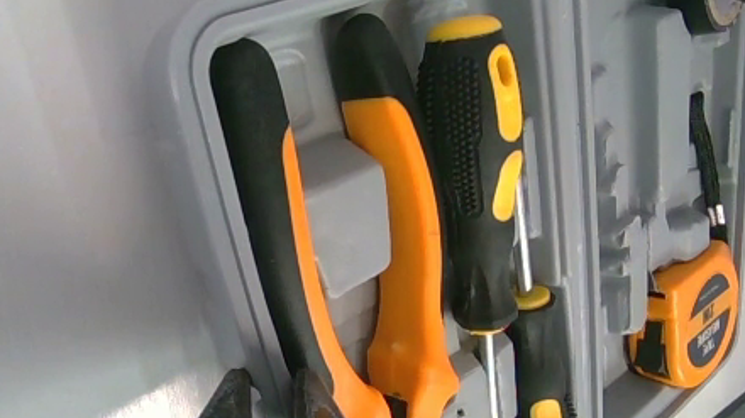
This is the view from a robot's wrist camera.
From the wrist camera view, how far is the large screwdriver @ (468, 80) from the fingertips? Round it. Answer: Roughly 8 centimetres.
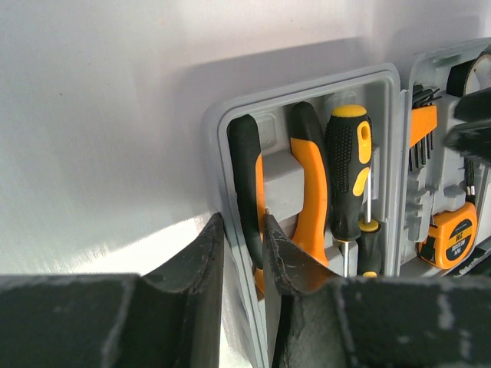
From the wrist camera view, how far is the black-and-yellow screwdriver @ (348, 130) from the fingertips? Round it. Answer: Roughly 7 centimetres.
